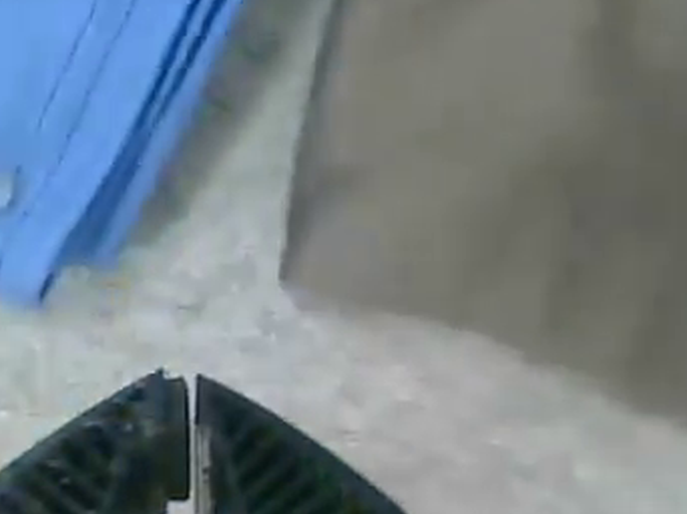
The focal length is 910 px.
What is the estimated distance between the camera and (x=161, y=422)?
12.3 centimetres

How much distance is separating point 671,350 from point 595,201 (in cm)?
5.4

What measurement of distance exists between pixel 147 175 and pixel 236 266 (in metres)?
0.039

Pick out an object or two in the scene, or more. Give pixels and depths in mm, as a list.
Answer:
- folded dark grey shirt (613, 93): 237 mm

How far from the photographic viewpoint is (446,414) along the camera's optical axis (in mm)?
262

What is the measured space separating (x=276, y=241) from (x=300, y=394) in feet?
0.150

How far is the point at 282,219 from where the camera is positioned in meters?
0.235

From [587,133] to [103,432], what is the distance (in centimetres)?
16.1

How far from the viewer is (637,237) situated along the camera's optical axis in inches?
9.78

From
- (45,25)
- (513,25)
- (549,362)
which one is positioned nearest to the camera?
(45,25)

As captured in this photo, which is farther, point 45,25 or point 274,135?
point 274,135

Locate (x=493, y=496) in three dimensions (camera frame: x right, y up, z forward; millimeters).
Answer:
(44, -71, 275)

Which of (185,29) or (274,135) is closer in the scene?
(185,29)

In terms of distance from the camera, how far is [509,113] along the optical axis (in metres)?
0.230

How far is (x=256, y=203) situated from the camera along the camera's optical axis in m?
0.232

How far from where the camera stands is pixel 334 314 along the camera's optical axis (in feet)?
0.807

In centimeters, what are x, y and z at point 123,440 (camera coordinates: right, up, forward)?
(-2.8, -2.4, 11.5)

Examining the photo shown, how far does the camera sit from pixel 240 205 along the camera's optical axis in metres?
0.231
